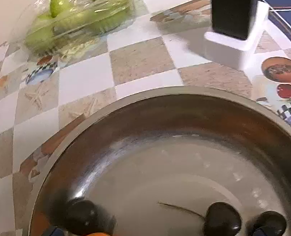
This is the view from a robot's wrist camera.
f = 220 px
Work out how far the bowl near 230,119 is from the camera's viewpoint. I'd say 16.3 cm.
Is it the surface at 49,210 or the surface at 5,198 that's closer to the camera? The surface at 49,210.
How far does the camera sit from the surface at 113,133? Estimated at 17.9 cm.
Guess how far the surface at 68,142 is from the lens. 16.9 cm.
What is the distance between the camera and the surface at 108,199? 16.9 cm, roughly.
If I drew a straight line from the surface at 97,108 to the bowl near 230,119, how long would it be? I get 12.9 cm.
